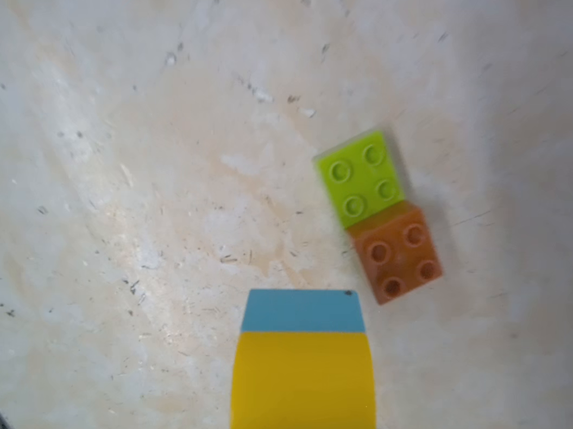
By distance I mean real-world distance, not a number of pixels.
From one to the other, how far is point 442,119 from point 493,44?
3.8cm

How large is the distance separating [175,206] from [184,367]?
8.3cm

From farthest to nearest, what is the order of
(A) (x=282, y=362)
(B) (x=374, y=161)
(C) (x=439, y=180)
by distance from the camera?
1. (C) (x=439, y=180)
2. (B) (x=374, y=161)
3. (A) (x=282, y=362)

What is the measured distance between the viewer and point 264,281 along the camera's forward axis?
188 millimetres

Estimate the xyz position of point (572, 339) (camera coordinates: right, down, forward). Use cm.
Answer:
(16.8, 6.9, 20.3)

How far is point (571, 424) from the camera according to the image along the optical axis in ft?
0.709

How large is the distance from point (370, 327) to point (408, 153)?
89 mm

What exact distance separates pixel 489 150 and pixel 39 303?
235 mm

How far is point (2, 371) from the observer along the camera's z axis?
0.195 meters

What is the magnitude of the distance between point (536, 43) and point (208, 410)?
0.797 ft

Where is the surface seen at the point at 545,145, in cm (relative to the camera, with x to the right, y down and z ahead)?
(13.0, -3.2, 17.8)

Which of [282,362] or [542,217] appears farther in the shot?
[542,217]

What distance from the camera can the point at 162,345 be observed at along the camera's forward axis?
19.5cm

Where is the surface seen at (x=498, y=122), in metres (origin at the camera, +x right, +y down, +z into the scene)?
(0.104, -0.042, 0.175)

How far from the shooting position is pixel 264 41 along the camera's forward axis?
16.4 cm

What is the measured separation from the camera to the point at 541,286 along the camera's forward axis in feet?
0.638

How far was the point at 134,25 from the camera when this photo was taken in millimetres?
162

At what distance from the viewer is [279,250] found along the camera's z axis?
18.5cm

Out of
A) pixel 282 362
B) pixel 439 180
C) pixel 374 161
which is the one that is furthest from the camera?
pixel 439 180

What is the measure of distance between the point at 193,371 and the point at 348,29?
0.585 ft

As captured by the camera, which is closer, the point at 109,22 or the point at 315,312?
the point at 315,312

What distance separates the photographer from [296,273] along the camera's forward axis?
0.617 ft

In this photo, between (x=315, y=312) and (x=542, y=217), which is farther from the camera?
(x=542, y=217)
